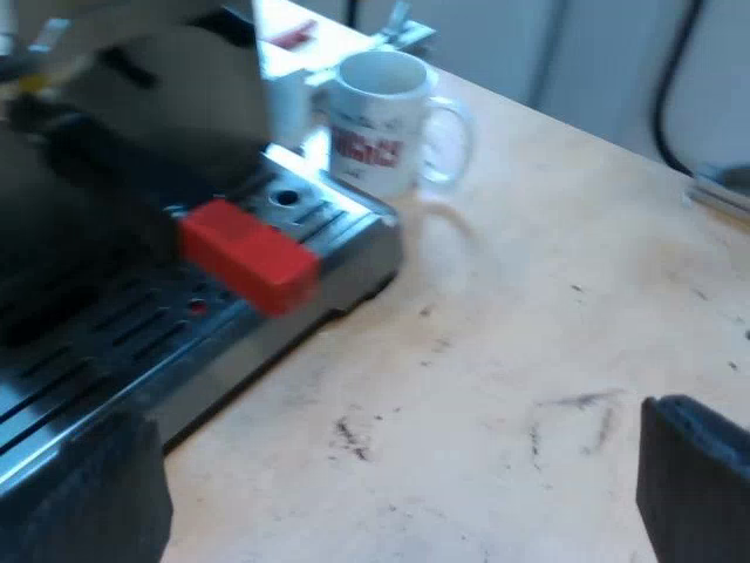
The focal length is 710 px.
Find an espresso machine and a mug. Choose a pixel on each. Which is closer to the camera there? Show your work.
Espresso machine: at (176, 249), depth ≈ 24.6 cm
Mug: at (383, 104), depth ≈ 53.0 cm
Comparison: 24.6 < 53.0
Closer: espresso machine
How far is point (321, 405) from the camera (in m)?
0.428
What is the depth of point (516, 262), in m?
0.547
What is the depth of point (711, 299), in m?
0.536
